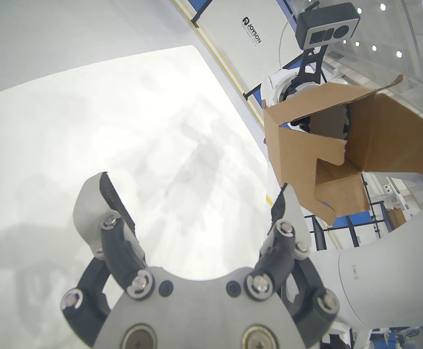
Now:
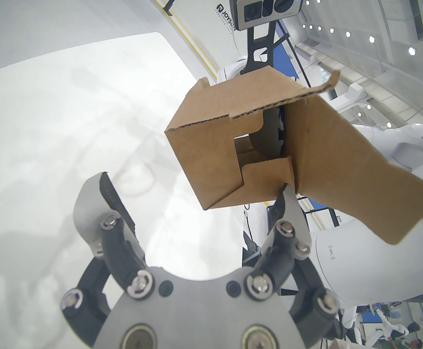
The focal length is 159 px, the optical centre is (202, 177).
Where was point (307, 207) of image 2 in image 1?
[324, 225]
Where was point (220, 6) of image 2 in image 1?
[246, 19]
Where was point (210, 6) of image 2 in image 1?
[236, 19]
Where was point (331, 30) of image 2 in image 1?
[357, 43]
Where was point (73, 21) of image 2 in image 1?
[108, 30]
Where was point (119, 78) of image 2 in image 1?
[159, 87]
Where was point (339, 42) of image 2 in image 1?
[365, 56]
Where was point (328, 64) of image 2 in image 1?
[353, 78]
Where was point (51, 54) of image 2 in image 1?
[103, 61]
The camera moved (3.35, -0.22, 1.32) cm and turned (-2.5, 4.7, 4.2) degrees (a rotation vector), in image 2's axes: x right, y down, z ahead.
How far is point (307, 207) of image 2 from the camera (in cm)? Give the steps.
Match in image 1: (324, 225)
Lens distortion: too large to triangulate
Estimated depth ≈ 359.7 cm
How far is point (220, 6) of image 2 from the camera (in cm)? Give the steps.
Match in image 1: (246, 19)
Lens distortion: too large to triangulate
Estimated depth ≈ 204.9 cm
